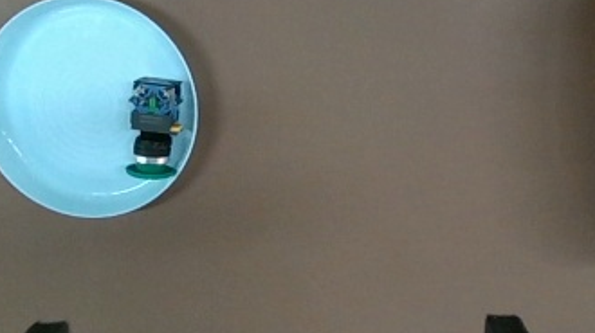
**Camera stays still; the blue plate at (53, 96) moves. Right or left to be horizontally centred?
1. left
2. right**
2.

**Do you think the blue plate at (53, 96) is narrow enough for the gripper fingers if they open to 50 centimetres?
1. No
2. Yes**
2.

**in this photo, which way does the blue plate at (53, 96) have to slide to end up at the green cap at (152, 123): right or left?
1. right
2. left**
1.

